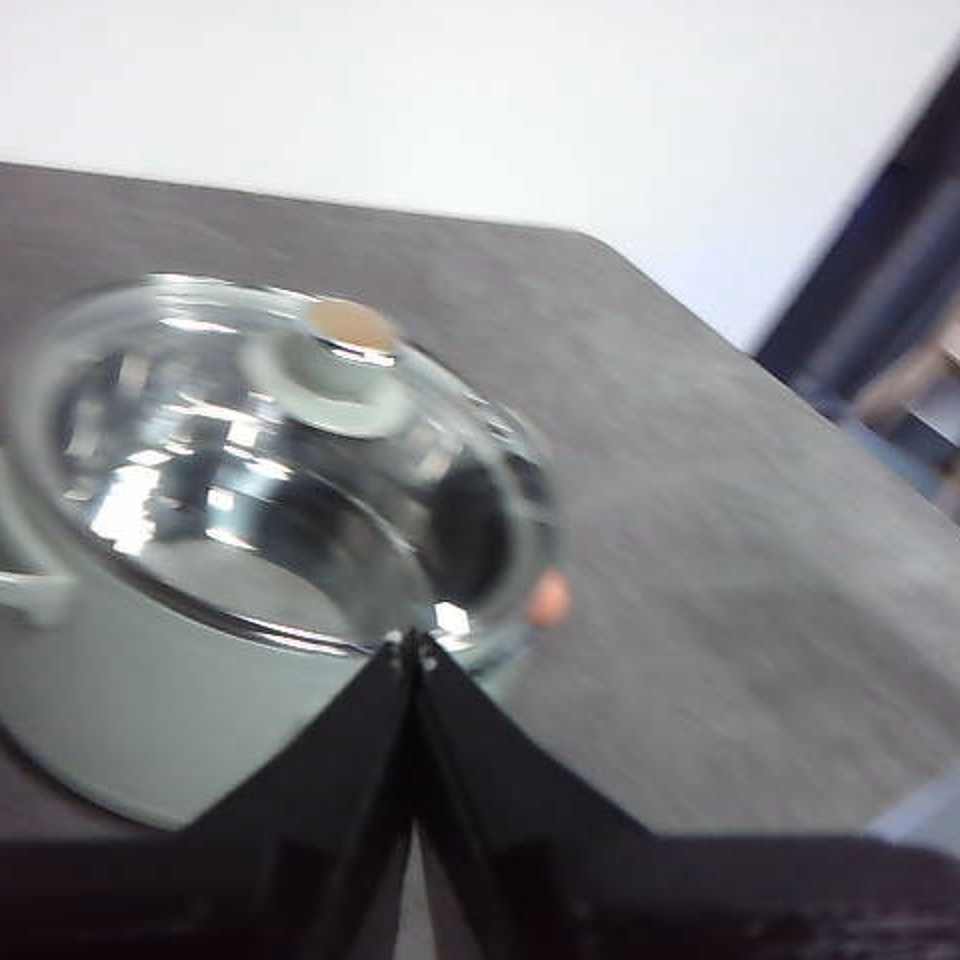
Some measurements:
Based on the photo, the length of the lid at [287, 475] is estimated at 23cm.
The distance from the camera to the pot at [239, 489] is 47cm.
